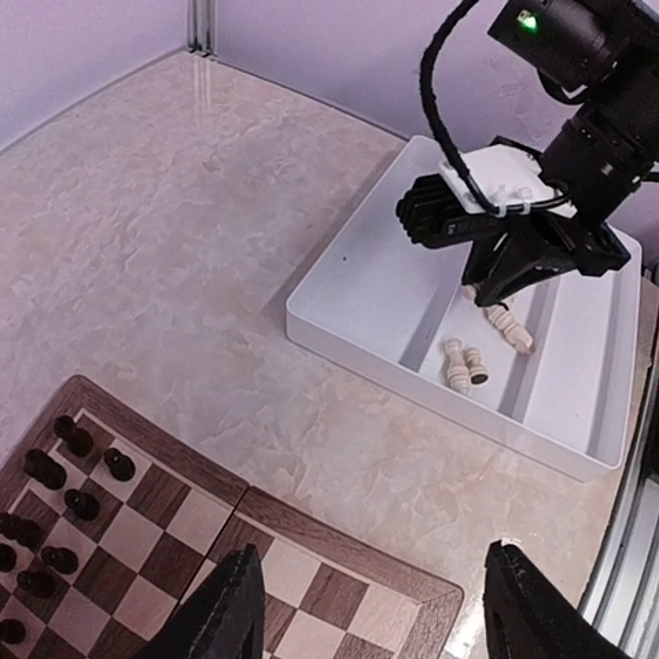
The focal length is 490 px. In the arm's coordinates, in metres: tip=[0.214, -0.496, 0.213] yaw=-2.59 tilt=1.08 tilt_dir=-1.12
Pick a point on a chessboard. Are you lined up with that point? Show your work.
Chessboard: at (345, 600)
Spot straight below the gripper: (315, 606)
Error right in the image ≈ 0.017 m
Error up in the image ≈ 0.004 m
Image right, in the arm's axes = (cos(yaw), sin(yaw)) = (cos(-2.59), sin(-2.59)) = (-0.852, -0.524)
Image up, in the arm's axes = (-sin(yaw), cos(yaw)) = (0.524, -0.852)
Move = error right × image right + error up × image up = 0.017 × (-0.852, -0.524) + 0.004 × (0.524, -0.852) = (-0.012, -0.012) m
New position = tip + move = (0.214, -0.496) + (-0.012, -0.012) = (0.202, -0.508) m
Length of the move = √((-0.012)² + (-0.012)²) = 0.017 m
Lined up (within 0.02 m)? 0.017 < 0.02, so yes
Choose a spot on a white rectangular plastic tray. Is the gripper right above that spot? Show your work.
White rectangular plastic tray: at (379, 302)
Spot straight below the gripper: (315, 606)
Error right in the image ≈ 0.046 m
Error up in the image ≈ 0.229 m
Image right, in the arm's axes = (cos(yaw), sin(yaw)) = (cos(-2.59), sin(-2.59)) = (-0.852, -0.524)
Image up, in the arm's axes = (-sin(yaw), cos(yaw)) = (0.524, -0.852)
Move = error right × image right + error up × image up = 0.046 × (-0.852, -0.524) + 0.229 × (0.524, -0.852) = (0.081, -0.219) m
New position = tip + move = (0.214, -0.496) + (0.081, -0.219) = (0.295, -0.715) m
Length of the move = √(0.081² + (-0.219)²) = 0.233 m
Lined up (within 0.02 m)? 0.233 ≥ 0.02, so no
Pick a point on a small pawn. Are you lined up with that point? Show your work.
Small pawn: at (455, 371)
Spot straight below the gripper: (315, 606)
Error right in the image ≈ 0.098 m
Error up in the image ≈ 0.164 m
Image right, in the arm's axes = (cos(yaw), sin(yaw)) = (cos(-2.59), sin(-2.59)) = (-0.852, -0.524)
Image up, in the arm's axes = (-sin(yaw), cos(yaw)) = (0.524, -0.852)
Move = error right × image right + error up × image up = 0.098 × (-0.852, -0.524) + 0.164 × (0.524, -0.852) = (0.002, -0.191) m
New position = tip + move = (0.214, -0.496) + (0.002, -0.191) = (0.216, -0.687) m
Length of the move = √(0.002² + (-0.191)²) = 0.191 m
Lined up (within 0.02 m)? 0.191 ≥ 0.02, so no
